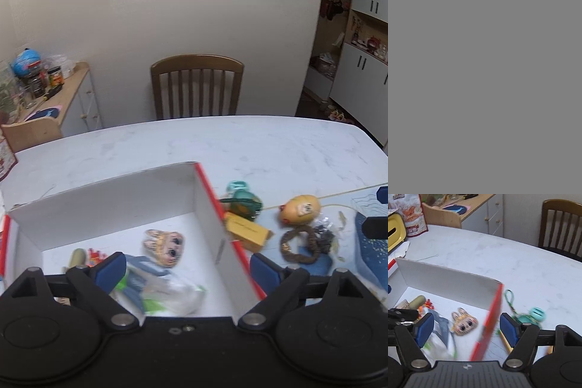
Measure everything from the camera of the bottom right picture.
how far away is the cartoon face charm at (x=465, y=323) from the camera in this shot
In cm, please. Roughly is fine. 34cm
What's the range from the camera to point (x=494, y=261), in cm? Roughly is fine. 50cm
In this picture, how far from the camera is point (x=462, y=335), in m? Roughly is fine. 0.35m
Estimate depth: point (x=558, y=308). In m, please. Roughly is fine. 0.38m
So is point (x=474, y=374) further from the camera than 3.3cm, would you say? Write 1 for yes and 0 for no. 1
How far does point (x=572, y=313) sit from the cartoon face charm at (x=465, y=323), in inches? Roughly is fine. 11in
